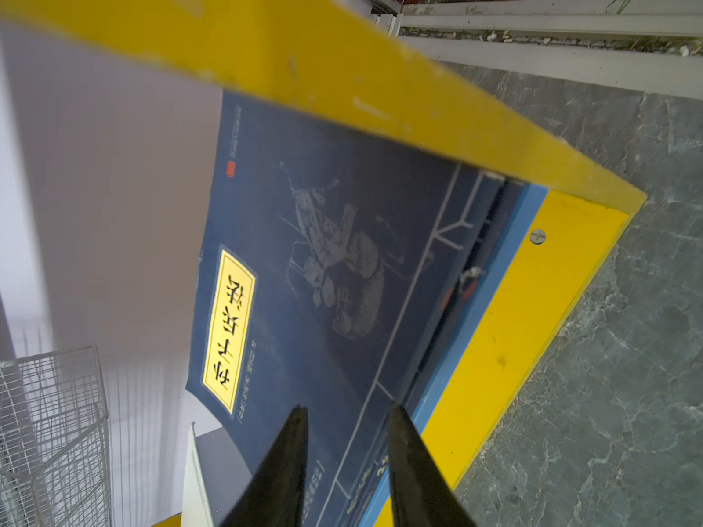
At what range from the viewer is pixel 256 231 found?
137 mm

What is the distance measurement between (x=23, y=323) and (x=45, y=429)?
0.159m

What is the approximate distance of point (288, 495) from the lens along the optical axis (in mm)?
67

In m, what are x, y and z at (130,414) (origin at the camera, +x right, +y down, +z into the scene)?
(-0.366, 0.234, 0.491)

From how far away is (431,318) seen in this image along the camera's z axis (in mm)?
84

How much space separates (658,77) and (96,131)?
44.9 cm

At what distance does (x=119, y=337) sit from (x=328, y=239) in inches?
17.99

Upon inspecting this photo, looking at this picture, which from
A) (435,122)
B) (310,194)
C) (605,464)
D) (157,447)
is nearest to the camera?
(435,122)

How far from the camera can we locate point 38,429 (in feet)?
1.308

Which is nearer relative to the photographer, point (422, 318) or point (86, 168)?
point (422, 318)

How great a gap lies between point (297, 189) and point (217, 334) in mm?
107

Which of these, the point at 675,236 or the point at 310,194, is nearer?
the point at 310,194

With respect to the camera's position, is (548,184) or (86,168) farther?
(86,168)

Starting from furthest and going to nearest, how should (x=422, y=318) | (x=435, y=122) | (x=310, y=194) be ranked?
1. (x=310, y=194)
2. (x=422, y=318)
3. (x=435, y=122)

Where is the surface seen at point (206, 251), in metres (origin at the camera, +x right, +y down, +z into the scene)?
(-0.084, -0.007, 0.169)

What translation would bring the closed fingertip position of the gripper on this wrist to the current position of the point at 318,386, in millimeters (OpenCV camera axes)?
(-10, -2, 23)

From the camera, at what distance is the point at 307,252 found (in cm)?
11.4

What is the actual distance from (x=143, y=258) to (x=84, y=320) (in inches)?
4.12

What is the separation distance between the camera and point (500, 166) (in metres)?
0.068

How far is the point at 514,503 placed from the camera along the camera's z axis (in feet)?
0.768

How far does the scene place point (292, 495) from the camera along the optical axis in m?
0.072

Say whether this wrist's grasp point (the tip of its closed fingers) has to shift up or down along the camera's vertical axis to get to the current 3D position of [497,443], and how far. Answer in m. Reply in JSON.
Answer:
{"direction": "down", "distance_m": 0.087}

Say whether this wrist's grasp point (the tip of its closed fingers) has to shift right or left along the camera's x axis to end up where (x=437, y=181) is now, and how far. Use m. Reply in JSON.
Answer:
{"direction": "right", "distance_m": 0.025}

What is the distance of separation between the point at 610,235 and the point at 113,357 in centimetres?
57.0

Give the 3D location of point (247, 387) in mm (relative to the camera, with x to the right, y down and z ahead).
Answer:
(-57, 62, 161)

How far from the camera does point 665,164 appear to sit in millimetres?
159

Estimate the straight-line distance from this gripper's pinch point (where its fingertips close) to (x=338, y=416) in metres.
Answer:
0.017
